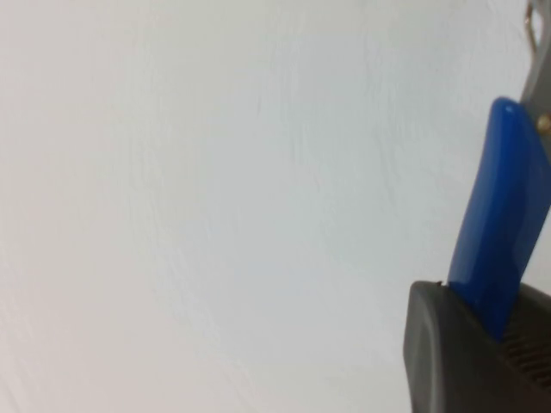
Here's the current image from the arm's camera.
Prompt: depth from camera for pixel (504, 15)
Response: Estimated at 28.9 cm.

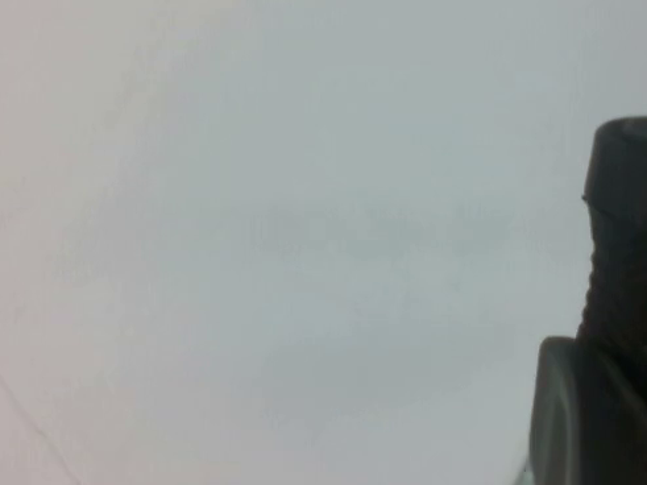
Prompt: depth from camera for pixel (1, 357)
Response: Estimated at 28.7 cm.

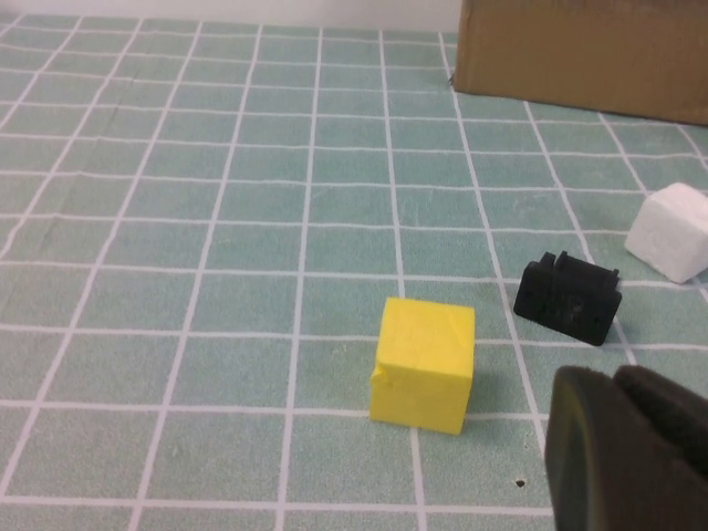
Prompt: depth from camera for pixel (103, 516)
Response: Estimated at 22.8 cm.

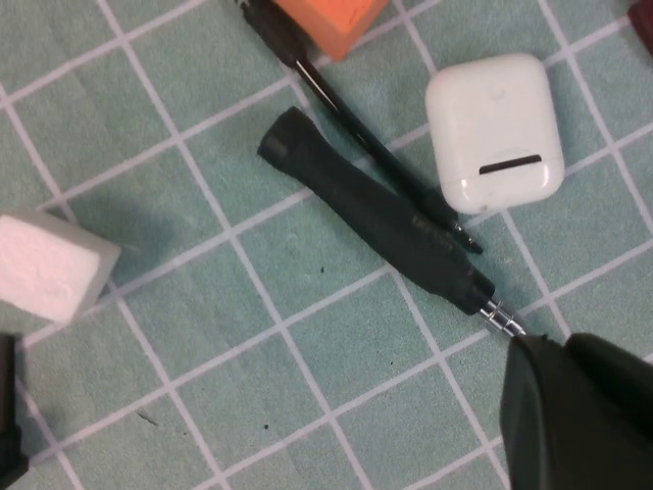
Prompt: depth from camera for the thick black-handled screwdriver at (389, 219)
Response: Estimated at 21.7 cm.

